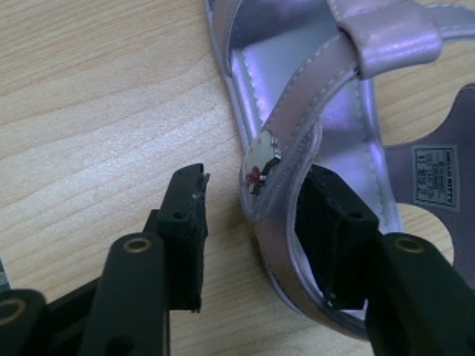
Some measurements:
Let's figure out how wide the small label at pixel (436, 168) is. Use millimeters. About 13 mm.
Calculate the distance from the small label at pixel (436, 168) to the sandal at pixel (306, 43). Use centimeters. About 7.1 cm.
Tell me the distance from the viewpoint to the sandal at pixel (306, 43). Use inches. About 5.2 in.
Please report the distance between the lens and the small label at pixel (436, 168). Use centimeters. About 8.9 cm.
